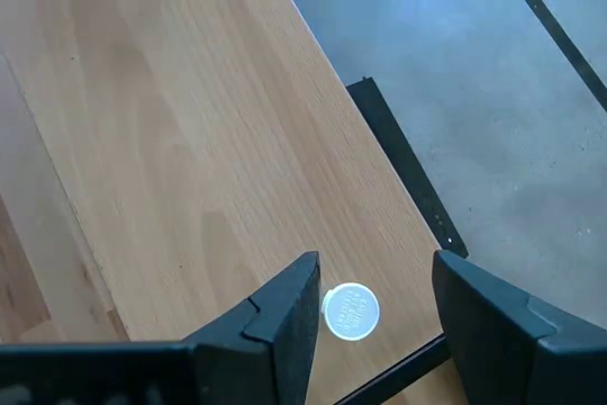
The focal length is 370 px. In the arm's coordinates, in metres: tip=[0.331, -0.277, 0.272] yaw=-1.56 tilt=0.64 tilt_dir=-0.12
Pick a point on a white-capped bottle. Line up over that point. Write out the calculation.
White-capped bottle: pixel (349, 312)
Spot straight below the gripper: (356, 279)
Offset right in the picture ≈ -0.003 m
Offset up in the picture ≈ -0.015 m
Picture right, in the arm's axes = (cos(yaw), sin(yaw)) = (cos(-1.56), sin(-1.56)) = (0.011, -1.000)
Picture up, in the arm's axes = (-sin(yaw), cos(yaw)) = (1.000, 0.011)
Move = offset right × picture right + offset up × picture up = -0.003 × (0.011, -1.000) + (-0.015) × (1.000, 0.011) = (-0.015, 0.003) m
Target = tip + move = (0.331, -0.277) + (-0.015, 0.003) = (0.316, -0.274) m
Distance to move = √((-0.015)² + 0.003²) = 0.015 m
Lined up already (within 0.02 m)? 0.015 < 0.02, so yes
